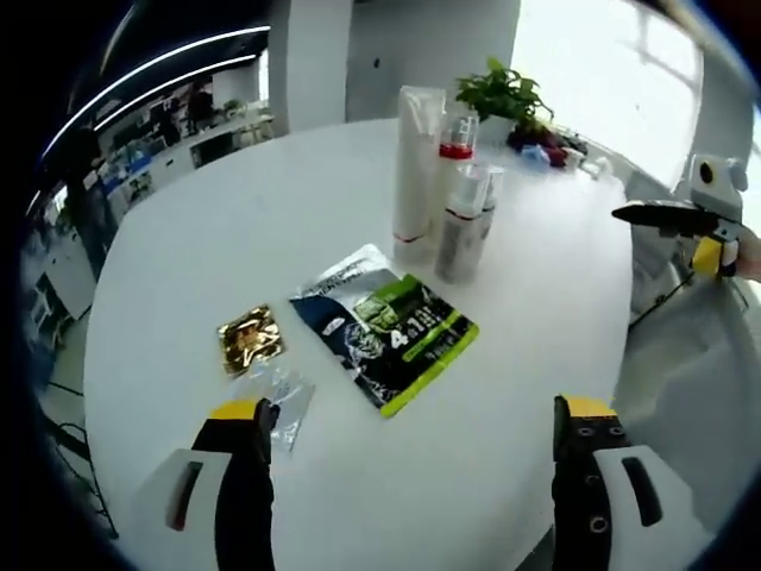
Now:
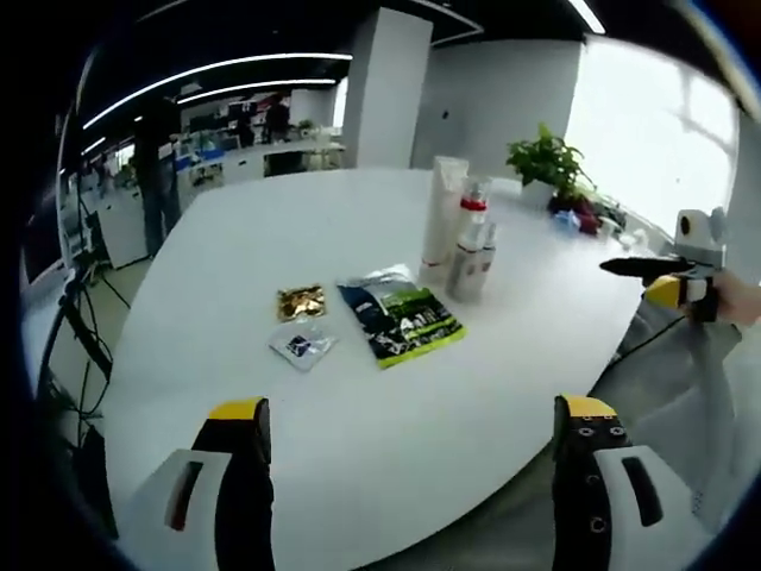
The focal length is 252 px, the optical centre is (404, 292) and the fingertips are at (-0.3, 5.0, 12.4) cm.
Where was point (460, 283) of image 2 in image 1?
[457, 261]
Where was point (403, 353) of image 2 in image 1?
[407, 387]
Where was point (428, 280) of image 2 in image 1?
[408, 260]
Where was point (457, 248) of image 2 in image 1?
[447, 214]
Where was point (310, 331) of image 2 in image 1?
[273, 386]
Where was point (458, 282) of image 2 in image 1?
[454, 260]
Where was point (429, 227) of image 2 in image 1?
[401, 189]
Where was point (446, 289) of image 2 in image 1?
[436, 270]
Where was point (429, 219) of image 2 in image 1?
[400, 177]
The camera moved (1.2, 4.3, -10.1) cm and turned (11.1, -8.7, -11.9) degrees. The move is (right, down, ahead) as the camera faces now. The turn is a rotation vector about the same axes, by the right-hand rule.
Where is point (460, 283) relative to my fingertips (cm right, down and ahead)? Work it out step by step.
In image 1: (457, 261)
Lens distortion: small
With the camera's turn undone = (457, 261) rotated by (-11.1, 8.7, 11.9) degrees = (499, 326)
Shift in y = 326 - 283 = 43 px
Pixels from centre = 326 - 292 = 34 px
Depth = (focal length * move down - pixels from centre * move ahead) / shift = (252 * 4.3 - 34 * (-10.1)) / 43 = (1083.6 - (-343.4)) / 43 = 1427 / 43 = 33.2 cm
Right of the camera ≈ 7.5 cm
Down from the camera ≈ -1.2 cm
Offset = (right, down, depth) - fingertips = (7.5, -1.2, 33.2) - (-0.3, 5.0, 12.4) = (7.8, -6.2, 20.8) cm
Would the fingertips close on that exact spot? no
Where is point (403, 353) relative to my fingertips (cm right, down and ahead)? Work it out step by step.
In image 1: (407, 387)
Lens distortion: small
With the camera's turn undone = (407, 387) rotated by (-11.1, 8.7, 11.9) degrees = (420, 451)
Shift in y = 451 - 353 = 98 px
Pixels from centre = 451 - 292 = 159 px
Depth = (focal length * move down - pixels from centre * move ahead) / shift = (252 * 4.3 - 159 * (-10.1)) / 98 = (1083.6 - (-1605.9)) / 98 = 2689.5 / 98 = 27.4 cm
Right of the camera ≈ -0.1 cm
Down from the camera ≈ 6.8 cm
Offset = (right, down, depth) - fingertips = (-0.1, 6.8, 27.4) - (-0.3, 5.0, 12.4) = (0.2, 1.8, 15.0) cm
Would the fingertips close on that exact spot? no
